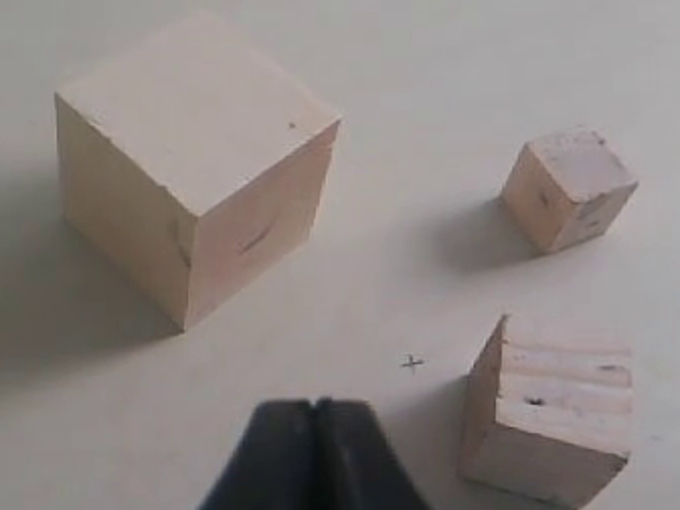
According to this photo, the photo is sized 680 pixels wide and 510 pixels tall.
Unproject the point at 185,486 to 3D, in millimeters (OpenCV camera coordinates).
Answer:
(-58, 86, 375)

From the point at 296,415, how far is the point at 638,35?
1.703 feet

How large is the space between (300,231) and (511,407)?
0.130 metres

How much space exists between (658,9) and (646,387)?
10.40 inches

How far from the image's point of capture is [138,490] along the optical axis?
370mm

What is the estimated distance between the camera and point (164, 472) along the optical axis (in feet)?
1.234

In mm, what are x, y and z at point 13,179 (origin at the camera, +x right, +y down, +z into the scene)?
(-146, -34, 442)

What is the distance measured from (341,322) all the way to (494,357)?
75 mm

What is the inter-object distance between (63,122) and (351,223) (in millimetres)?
142

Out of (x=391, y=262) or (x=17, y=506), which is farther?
(x=391, y=262)

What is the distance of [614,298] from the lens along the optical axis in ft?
1.517

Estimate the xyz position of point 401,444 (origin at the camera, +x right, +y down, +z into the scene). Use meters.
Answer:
(0.024, 0.075, 0.401)

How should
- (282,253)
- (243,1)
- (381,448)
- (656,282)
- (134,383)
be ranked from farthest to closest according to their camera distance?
(243,1)
(656,282)
(282,253)
(134,383)
(381,448)

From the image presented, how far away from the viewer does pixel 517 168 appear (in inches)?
18.22

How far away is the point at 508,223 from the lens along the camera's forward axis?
478 millimetres

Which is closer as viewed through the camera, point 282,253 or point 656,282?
point 282,253

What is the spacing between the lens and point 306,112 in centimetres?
39.0

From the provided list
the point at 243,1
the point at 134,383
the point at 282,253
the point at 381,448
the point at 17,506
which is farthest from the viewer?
the point at 243,1

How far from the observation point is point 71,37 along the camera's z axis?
49.9 centimetres

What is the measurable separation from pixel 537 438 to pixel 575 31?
295 millimetres

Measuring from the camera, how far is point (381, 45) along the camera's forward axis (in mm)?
536

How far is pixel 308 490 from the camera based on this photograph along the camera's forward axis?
3.80 inches

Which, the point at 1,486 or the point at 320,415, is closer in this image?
the point at 320,415
